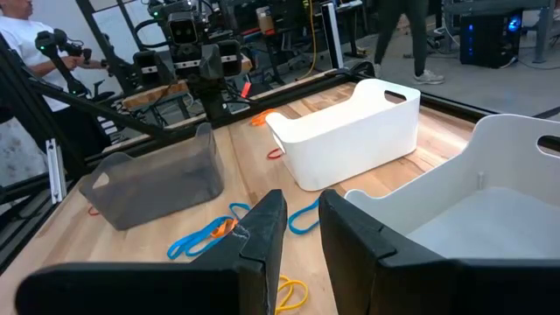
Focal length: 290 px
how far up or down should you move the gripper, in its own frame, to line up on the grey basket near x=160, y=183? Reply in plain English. In the gripper's own frame, the vertical correction needed to align with the grey basket near x=160, y=183 is 12.1 cm down.
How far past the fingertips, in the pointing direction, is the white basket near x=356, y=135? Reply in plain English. 24.6 cm along the approach axis.
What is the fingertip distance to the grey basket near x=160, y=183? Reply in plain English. Looks like 34.2 cm.
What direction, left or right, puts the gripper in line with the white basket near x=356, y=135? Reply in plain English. The answer is right.
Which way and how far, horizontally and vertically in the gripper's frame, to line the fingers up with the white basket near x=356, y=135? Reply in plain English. Go 8.4 cm to the right and 4.5 cm down.
